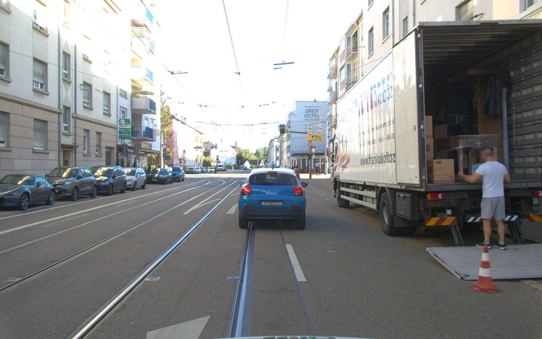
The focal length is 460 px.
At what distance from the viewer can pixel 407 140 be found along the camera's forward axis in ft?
28.7

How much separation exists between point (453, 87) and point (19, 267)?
33.3 feet

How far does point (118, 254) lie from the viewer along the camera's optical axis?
8.04 metres

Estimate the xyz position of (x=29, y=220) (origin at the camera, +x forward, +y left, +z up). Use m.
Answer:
(13.97, 7.54, -1.56)

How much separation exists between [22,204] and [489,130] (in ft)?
51.3

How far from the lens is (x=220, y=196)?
2398cm

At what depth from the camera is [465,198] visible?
330 inches

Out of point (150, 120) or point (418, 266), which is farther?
point (150, 120)

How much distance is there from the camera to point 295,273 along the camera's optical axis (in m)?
6.94

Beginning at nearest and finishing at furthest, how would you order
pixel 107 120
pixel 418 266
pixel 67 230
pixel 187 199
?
pixel 418 266 → pixel 67 230 → pixel 187 199 → pixel 107 120

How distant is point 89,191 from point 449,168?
724 inches

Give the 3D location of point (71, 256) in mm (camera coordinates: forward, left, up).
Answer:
(8096, 3621, -1526)

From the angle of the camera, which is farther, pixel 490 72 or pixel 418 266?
pixel 490 72

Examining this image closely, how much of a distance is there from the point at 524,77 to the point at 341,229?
5313 millimetres

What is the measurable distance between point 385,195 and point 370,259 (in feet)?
11.0

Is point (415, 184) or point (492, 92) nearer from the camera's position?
point (415, 184)

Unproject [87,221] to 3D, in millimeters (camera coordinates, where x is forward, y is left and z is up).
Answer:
(13197, 5458, -1518)

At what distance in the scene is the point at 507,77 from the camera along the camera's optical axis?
9644 millimetres

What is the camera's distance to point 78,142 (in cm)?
3131

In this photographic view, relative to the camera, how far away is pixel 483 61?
11.0 metres

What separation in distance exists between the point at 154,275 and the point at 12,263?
2.72 m

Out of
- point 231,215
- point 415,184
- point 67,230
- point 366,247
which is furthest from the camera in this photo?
point 231,215

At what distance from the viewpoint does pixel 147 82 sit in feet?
149
